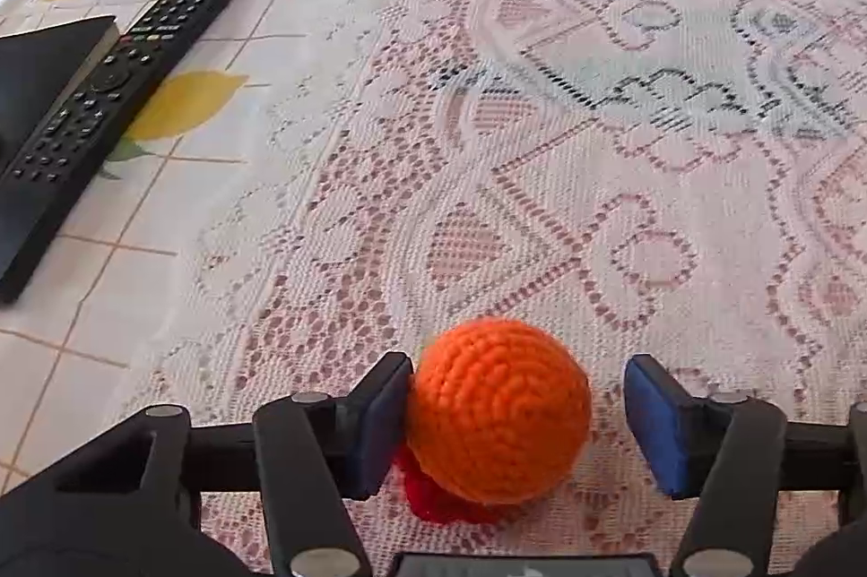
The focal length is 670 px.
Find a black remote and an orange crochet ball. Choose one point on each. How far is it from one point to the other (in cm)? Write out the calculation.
Black remote: at (100, 124), depth ≈ 25.4 cm
Orange crochet ball: at (499, 408), depth ≈ 12.5 cm
Difference in the image plane ≈ 20.0 cm
Depth difference = 25.4 - 12.5 = 12.9 cm
Total distance = √(difference in the image plane² + depth difference²) = √(20.0² + 12.9²) = 23.8 cm
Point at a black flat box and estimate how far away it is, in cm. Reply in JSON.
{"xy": [11, 79], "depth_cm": 29.2}
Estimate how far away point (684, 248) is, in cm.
21.0
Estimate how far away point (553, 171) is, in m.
0.235
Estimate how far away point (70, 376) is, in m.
0.184
